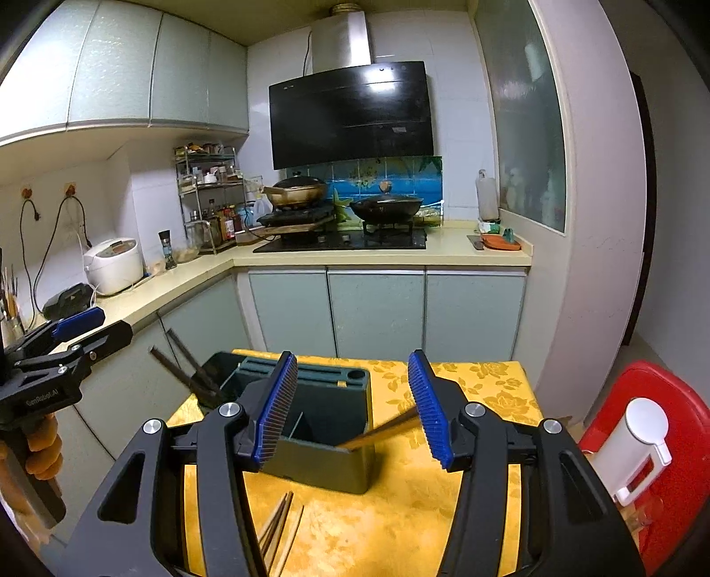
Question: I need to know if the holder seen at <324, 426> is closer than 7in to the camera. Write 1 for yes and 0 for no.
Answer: 0

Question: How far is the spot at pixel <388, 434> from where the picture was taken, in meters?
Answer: Close to 0.198m.

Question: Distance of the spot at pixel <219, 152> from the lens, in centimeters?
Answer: 129.2cm from the camera.

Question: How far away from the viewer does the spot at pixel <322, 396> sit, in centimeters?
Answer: The spot at pixel <322, 396> sits about 27.3cm away.

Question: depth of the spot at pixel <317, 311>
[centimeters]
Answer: Roughly 110.9cm.

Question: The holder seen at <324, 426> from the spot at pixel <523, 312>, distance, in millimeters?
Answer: About 899mm, straight-line.

